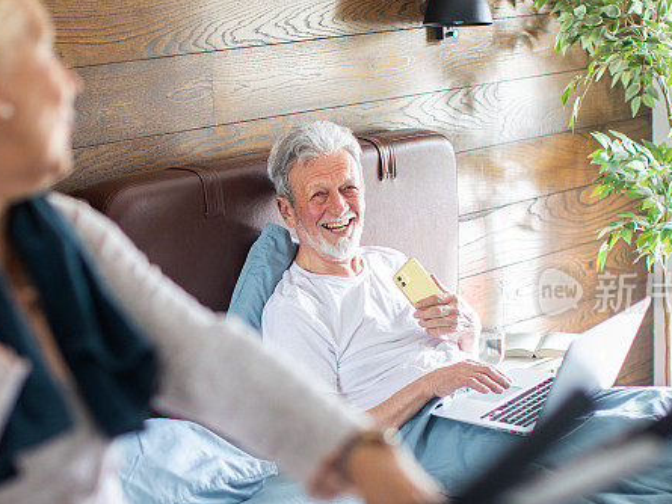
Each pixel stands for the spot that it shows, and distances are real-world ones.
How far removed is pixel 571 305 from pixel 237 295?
1562mm

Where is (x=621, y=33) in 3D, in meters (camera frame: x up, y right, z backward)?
(0.67, 0.87, -3.35)

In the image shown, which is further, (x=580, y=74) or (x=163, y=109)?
(x=580, y=74)

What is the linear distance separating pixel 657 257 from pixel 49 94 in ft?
8.55

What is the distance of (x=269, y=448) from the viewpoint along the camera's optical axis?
974mm

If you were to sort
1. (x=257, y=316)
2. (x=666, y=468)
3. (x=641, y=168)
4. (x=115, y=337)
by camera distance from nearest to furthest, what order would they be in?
(x=115, y=337) → (x=666, y=468) → (x=257, y=316) → (x=641, y=168)

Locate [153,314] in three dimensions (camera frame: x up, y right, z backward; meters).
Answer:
(-0.06, -0.17, -0.99)

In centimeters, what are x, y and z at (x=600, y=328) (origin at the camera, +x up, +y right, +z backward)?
(-13, 46, -187)

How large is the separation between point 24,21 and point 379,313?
1651 millimetres

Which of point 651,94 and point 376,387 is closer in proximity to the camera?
point 376,387

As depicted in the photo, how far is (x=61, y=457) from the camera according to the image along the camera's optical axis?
0.87m

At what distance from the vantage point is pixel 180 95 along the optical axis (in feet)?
7.98

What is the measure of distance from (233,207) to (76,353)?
149cm

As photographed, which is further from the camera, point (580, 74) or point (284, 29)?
point (580, 74)

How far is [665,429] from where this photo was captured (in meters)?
0.84

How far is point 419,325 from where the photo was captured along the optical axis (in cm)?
245

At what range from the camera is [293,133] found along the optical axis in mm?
2379

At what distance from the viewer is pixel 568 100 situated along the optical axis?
3.40m

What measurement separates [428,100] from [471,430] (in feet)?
3.80

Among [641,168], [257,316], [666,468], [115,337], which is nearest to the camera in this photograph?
[115,337]

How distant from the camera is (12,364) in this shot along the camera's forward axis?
0.75 metres

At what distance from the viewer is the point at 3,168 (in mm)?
856

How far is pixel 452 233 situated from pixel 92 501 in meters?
2.07
